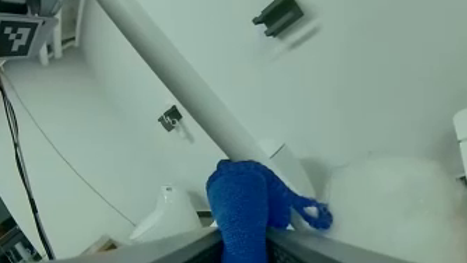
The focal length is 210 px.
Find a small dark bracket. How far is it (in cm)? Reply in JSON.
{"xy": [284, 10], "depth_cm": 77.1}
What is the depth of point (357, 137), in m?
0.899
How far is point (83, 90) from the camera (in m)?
2.093
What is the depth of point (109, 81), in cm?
200.9
